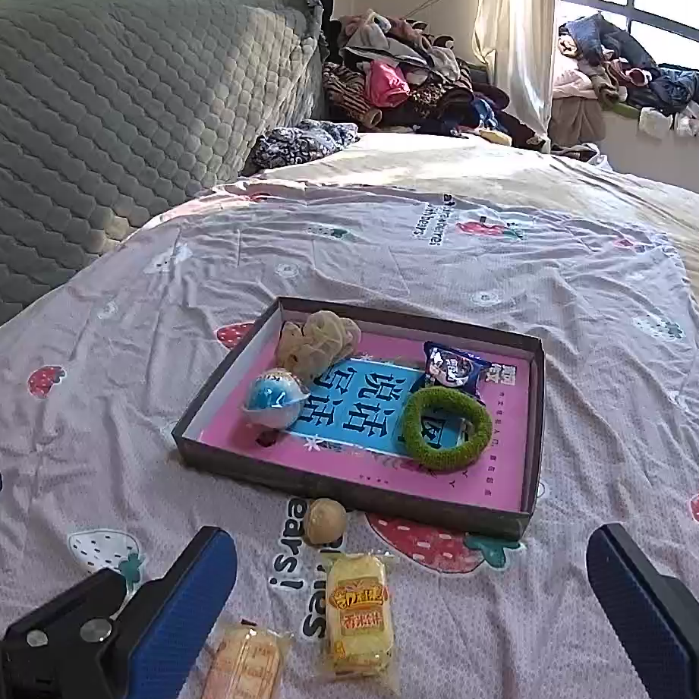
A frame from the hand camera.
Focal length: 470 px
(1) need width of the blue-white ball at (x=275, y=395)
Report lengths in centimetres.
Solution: About 4.7 centimetres.
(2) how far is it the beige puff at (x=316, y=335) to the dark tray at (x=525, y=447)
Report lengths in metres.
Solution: approx 0.225 metres
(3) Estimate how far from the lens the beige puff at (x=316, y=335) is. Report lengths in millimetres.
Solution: I'd estimate 448 millimetres.
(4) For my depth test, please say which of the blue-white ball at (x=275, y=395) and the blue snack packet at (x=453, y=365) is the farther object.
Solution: That would be the blue snack packet.
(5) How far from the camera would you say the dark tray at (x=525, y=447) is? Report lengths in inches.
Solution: Roughly 16.0 inches.
